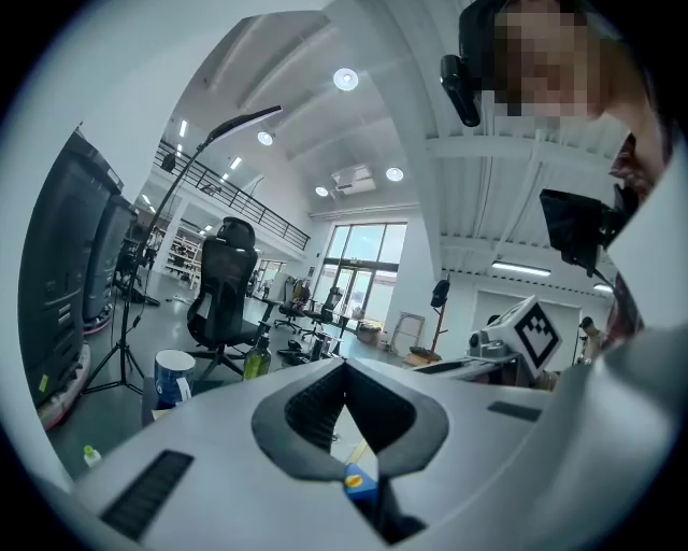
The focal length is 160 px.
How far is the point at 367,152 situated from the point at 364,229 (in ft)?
9.518

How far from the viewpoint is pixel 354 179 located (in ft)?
15.886

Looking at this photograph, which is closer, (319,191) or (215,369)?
(215,369)

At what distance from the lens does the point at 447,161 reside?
4.582 ft

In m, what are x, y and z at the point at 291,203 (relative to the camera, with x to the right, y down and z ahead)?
(-2.283, -3.195, 6.577)

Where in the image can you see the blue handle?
[360,480]

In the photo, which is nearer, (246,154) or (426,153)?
(426,153)

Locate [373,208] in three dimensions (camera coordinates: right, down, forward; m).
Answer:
(1.080, -2.526, 5.654)

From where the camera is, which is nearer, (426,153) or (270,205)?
(426,153)

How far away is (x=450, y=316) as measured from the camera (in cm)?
394.6

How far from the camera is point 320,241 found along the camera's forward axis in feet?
22.631

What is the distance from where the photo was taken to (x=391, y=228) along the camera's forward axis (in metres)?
5.943

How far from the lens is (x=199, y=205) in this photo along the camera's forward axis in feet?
12.293

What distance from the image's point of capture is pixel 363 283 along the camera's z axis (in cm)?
591.3

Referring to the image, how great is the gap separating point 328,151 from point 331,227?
3.040m

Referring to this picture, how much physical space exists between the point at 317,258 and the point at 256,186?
3829 millimetres

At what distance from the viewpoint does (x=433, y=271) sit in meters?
4.040

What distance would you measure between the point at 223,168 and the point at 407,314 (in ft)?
27.071
